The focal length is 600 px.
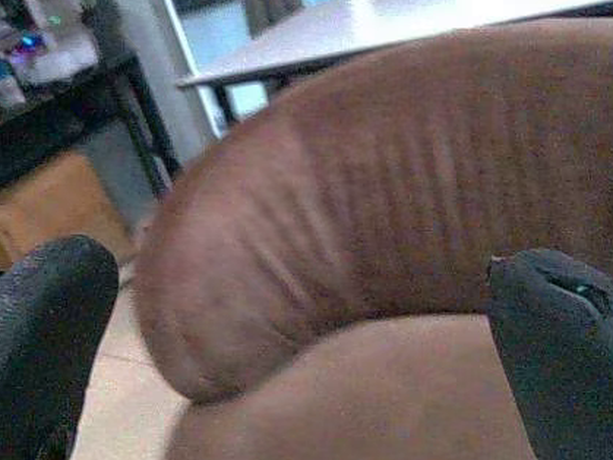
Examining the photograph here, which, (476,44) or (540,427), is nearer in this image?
(540,427)

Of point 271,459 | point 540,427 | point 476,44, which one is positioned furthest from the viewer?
point 476,44

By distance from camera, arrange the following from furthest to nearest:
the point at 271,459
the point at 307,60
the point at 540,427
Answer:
the point at 307,60 → the point at 271,459 → the point at 540,427

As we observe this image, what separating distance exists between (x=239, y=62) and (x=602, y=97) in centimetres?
74.4

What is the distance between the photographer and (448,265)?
857 millimetres

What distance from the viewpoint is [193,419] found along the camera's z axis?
2.796ft

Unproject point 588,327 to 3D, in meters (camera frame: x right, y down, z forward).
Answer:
(0.033, 0.012, 0.074)

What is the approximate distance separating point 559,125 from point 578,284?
0.739 metres

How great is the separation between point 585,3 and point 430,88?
23.8cm

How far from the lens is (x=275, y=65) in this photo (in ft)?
3.661

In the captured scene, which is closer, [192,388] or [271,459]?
[271,459]

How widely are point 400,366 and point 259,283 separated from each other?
0.740ft

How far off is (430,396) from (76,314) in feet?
2.330

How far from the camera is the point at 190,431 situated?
83.0cm

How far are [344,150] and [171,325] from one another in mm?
352

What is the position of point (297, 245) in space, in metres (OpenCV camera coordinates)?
(-0.014, 0.023, 0.886)

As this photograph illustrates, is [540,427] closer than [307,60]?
Yes

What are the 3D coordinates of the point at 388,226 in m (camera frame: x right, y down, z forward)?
(0.116, -0.005, 0.872)

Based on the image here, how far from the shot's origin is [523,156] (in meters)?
0.782

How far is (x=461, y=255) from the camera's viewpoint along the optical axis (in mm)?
845

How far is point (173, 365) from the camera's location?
2.706ft

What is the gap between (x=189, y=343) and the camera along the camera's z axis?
813mm

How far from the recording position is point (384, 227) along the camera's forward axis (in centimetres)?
87.4
